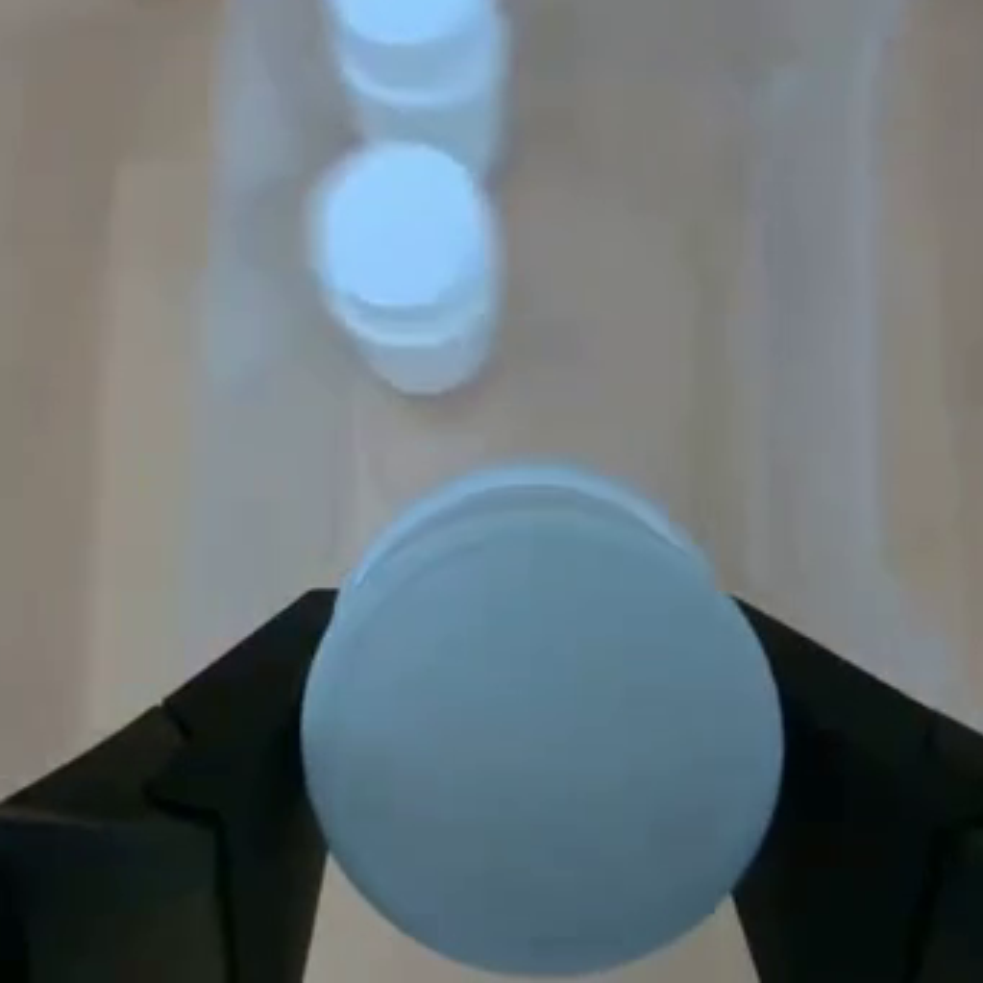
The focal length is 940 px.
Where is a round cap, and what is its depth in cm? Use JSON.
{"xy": [543, 722], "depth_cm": 6.9}
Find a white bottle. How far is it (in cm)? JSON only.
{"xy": [413, 12], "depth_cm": 19.6}
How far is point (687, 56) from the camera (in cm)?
26.7
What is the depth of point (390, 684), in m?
0.070
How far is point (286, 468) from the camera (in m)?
0.259
